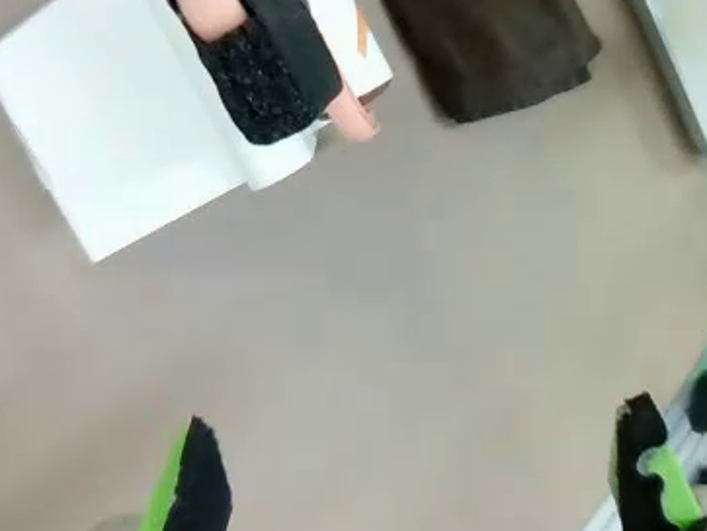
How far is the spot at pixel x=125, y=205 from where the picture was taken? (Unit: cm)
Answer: roughly 27.7cm
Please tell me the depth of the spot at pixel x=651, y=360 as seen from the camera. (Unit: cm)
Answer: roughly 50.3cm
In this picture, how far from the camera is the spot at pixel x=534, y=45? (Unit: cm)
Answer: roughly 42.7cm
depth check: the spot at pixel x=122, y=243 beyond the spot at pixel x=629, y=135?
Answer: no
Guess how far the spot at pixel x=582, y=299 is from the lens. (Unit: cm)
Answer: roughly 46.0cm
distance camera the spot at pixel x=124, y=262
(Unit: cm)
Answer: roughly 30.0cm
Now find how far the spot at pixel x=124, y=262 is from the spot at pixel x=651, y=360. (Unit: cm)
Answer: roughly 39.1cm
